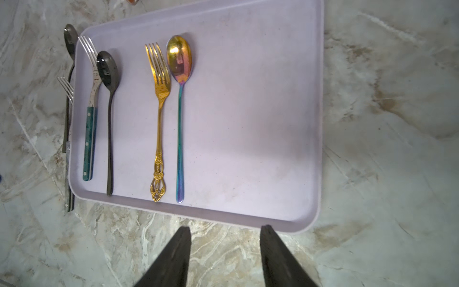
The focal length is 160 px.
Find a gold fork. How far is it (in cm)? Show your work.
Position in the image: (160, 71)
Edge pixels: (157, 43), (162, 195)
Size in pixels = sqrt((162 - 157)**2 + (195 - 43)**2) = 152 px
True size ~ 20.8 cm
Distance from the camera = focal length * true size / size in pixels = 160 * 20.8 / 152 = 21.9 cm
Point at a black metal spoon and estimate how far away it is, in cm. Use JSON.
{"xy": [109, 74], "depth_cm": 24.8}
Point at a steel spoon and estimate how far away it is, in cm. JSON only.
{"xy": [179, 52], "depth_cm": 21.0}
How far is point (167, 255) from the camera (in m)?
0.071
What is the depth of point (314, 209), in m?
0.175
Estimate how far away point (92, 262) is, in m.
0.268
